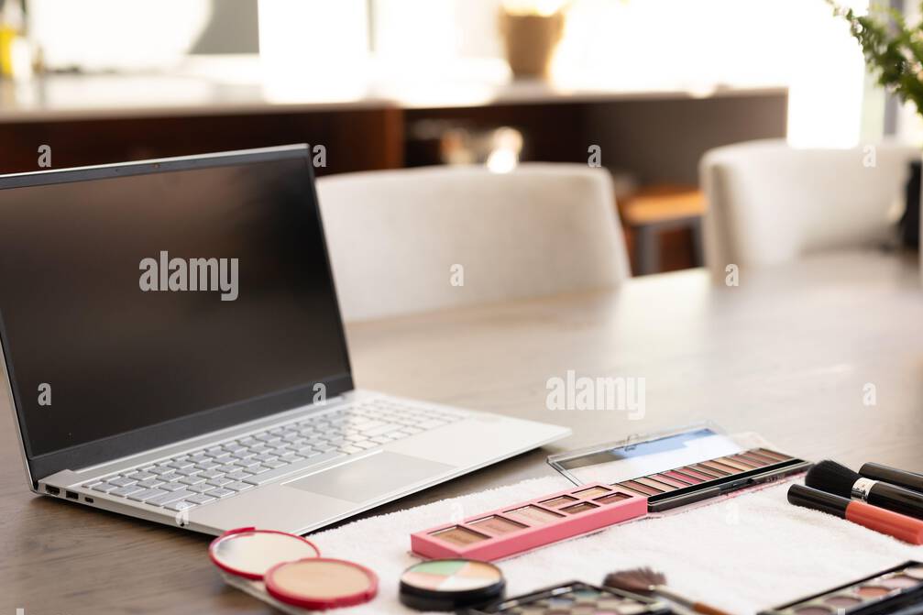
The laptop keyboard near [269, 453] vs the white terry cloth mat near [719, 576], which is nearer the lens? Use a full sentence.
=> From the camera's viewpoint, the closer of the laptop keyboard near [269, 453] and the white terry cloth mat near [719, 576] is the white terry cloth mat.
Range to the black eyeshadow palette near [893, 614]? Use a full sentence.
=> The depth of the black eyeshadow palette near [893, 614] is 108.2 centimeters.
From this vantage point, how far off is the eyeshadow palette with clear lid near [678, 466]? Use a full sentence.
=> Looking through the camera, the eyeshadow palette with clear lid near [678, 466] is about 134.3 centimeters away.
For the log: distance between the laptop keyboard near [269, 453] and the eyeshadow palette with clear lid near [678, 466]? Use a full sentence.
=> The distance of the laptop keyboard near [269, 453] from the eyeshadow palette with clear lid near [678, 466] is about 28.5 centimeters.
